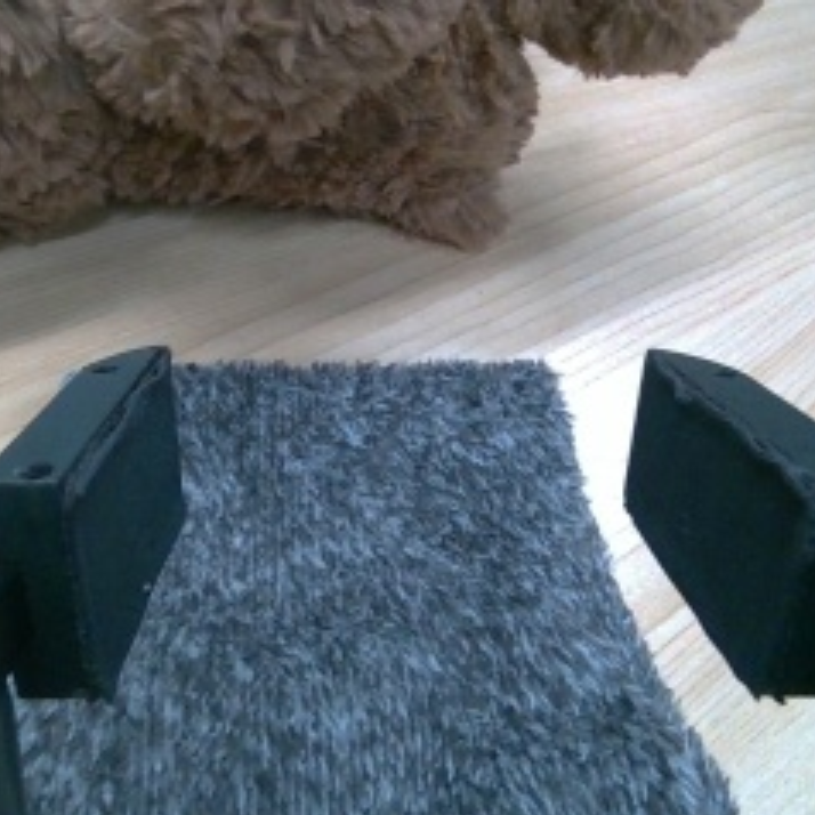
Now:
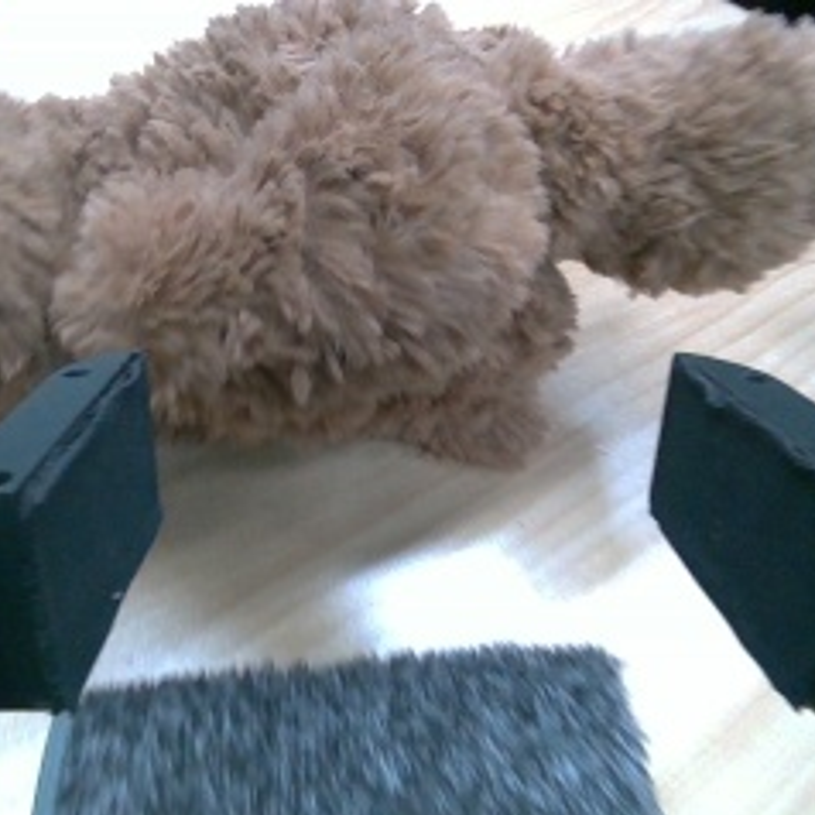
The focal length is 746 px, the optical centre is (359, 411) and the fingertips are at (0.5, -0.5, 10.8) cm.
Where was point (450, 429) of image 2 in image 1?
[419, 204]
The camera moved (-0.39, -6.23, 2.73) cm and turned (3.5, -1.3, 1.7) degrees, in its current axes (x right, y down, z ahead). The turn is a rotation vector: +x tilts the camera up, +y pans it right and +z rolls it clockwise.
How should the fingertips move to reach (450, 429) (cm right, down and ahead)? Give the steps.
Match in image 1: (419, 204)
Lens distortion: small
With the camera's turn undone = (419, 204) rotated by (-3.5, 1.3, -1.7) degrees = (430, 250)
Disparity in y = 250 - 429 = -179 px
Pixels from centre = 250 - 411 = -161 px
Depth = (focal length * move down - pixels from centre * move ahead) / disparity = (746 * (-6.23) - (-161) * 2.73) / (-179) = (-4647.58 - (-439.53)) / (-179) = -4208.05 / (-179) = 23.5 cm
Right of the camera = (x - centre x) * depth / focal length = (450 - 359) * 23.5 / 746 = 2.9 cm
Down from the camera = (y - centre y) * depth / focal length = (429 - 411) * 23.5 / 746 = 0.6 cm
Offset = (right, down, depth) - fingertips = (2.9, 0.6, 23.5) - (0.5, -0.5, 10.8) = (2.4, 1.1, 12.7) cm
Would the fingertips close on that exact spot? no
